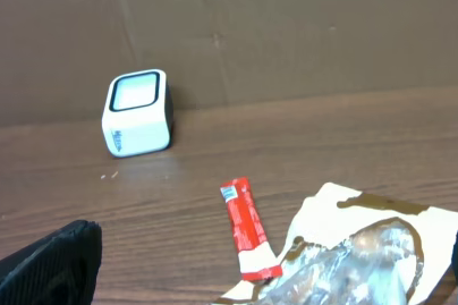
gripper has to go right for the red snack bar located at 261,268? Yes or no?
no
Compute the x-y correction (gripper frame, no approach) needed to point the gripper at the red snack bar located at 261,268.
left 0.016 m, down 0.177 m
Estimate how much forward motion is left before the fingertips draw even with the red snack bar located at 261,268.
0.148 m
